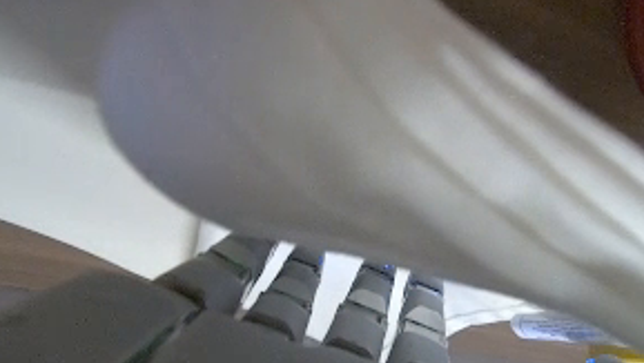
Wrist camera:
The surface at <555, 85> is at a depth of 121 millimeters.
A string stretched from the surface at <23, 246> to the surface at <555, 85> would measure 353 millimeters.
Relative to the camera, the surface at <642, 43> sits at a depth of 97 millimeters.
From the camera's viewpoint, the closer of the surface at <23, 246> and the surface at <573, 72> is the surface at <573, 72>.
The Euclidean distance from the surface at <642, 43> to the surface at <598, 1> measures 12 millimeters.
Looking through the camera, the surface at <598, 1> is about 97 millimeters away.
